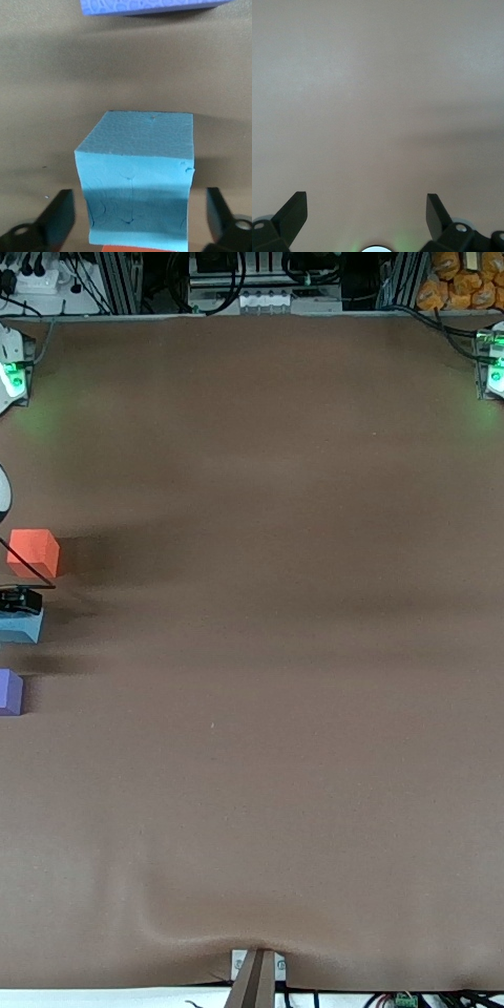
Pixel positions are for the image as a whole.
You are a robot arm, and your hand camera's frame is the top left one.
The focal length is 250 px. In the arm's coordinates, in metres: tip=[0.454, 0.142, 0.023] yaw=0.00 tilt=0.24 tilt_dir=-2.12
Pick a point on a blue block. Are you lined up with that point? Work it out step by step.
Blue block: at (136, 177)
Spot straight below the gripper: (141, 205)
Gap right in the picture ≈ 0.004 m
Gap up in the picture ≈ 0.039 m
Picture right, in the arm's axes = (cos(yaw), sin(yaw)) = (cos(0.00), sin(0.00)) = (1.000, 0.000)
Picture up, in the arm's axes = (-sin(yaw), cos(yaw)) = (0.000, 1.000)
Move = gap right × picture right + gap up × picture up = 0.004 × (1.000, 0.000) + 0.039 × (0.000, 1.000) = (0.004, 0.039) m
New position = tip + move = (0.454, 0.142) + (0.004, 0.039) = (0.458, 0.181) m
Length of the move = √(0.004² + 0.039²) = 0.039 m
Lined up (within 0.02 m)? 0.039 ≥ 0.02, so no
